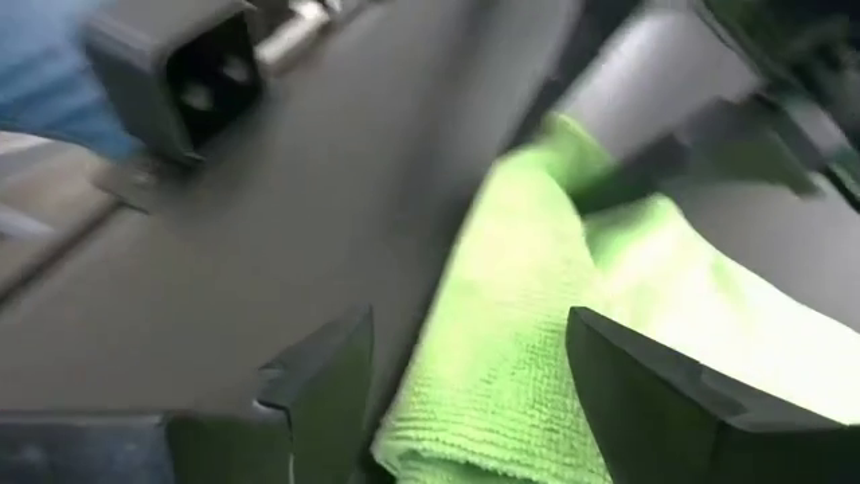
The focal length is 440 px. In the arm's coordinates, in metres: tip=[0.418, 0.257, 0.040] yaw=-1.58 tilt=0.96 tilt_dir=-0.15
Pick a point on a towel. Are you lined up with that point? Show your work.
Towel: pixel (485, 424)
Where the gripper would land, going straight down: (457, 337)
Error right in the picture ≈ 0.005 m
Error up in the picture ≈ -0.023 m
Picture right, in the arm's axes = (cos(yaw), sin(yaw)) = (cos(-1.58), sin(-1.58)) = (-0.009, -1.000)
Picture up, in the arm's axes = (-sin(yaw), cos(yaw)) = (1.000, -0.009)
Move = error right · picture right + error up · picture up = 0.005 · (-0.009, -1.000) + (-0.023) · (1.000, -0.009) = (-0.023, -0.005) m
Goal = tip + move = (0.418, 0.257) + (-0.023, -0.005) = (0.395, 0.252) m
Distance to move = √((-0.023)² + (-0.005)²) = 0.024 m
Lined up (within 0.02 m)? 0.024 ≥ 0.02, so no
